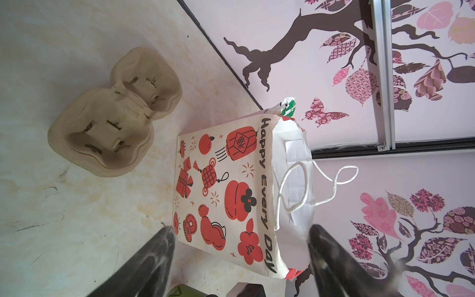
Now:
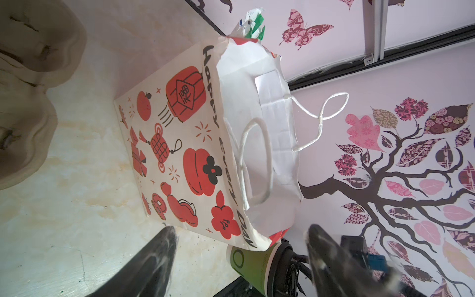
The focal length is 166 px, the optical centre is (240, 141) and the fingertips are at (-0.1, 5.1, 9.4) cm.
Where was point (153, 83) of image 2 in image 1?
[218, 131]
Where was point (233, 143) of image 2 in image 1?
[274, 179]
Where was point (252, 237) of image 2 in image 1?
[275, 260]
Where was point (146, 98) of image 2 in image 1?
[209, 139]
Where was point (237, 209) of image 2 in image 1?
[266, 233]
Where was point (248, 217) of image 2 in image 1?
[276, 238]
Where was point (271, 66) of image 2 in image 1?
[299, 136]
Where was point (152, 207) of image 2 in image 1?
[182, 227]
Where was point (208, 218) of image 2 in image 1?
[235, 242]
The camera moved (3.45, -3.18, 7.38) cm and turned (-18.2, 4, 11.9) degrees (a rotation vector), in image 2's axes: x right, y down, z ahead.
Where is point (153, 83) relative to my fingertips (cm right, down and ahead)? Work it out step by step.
Match in image 1: (218, 131)
Lens distortion: small
Without the rotation = (218, 131) rotated by (18.2, -4, -11.9) degrees = (197, 82)
Shift in x = 197 − 153 = 44 px
Pixels from centre = 197 − 240 = -43 px
Depth = (focal length × move right − pixels from centre × move ahead) / shift = (166 × 3.45 − (-43) × 7.38) / 44 = (572.7 − (-317.34)) / 44 = 890.04 / 44 = 20.2 cm
Right of the camera ≈ -10.6 cm
Down from the camera ≈ -6.6 cm
Offset = (right, down, depth) − fingertips = (-10.6, -6.6, 20.2) − (-0.1, 5.1, 9.4) = (-10.5, -11.7, 10.8) cm
Between the fingers? no
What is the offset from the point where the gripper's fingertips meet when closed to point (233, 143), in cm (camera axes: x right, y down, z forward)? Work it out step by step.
Match in image 1: (274, 179)
Lens distortion: small
Without the rotation = (274, 179) rotated by (18.2, -4, -11.9) degrees = (263, 119)
Shift in x = 263 − 233 = 30 px
Pixels from centre = 263 − 240 = 23 px
Depth = (focal length × move right − pixels from centre × move ahead) / shift = (166 × 3.45 − 23 × 7.38) / 30 = (572.7 − 169.74) / 30 = 402.96 / 30 = 13.4 cm
Right of the camera = (x − centre x) × depth / focal length = (233 − 240) × 13.4 / 166 = -0.6 cm
Down from the camera = (y − centre y) × depth / focal length = (143 − 141) × 13.4 / 166 = 0.2 cm
Offset = (right, down, depth) − fingertips = (-0.6, 0.2, 13.4) − (-0.1, 5.1, 9.4) = (-0.5, -4.9, 4.0) cm
Between the fingers? no
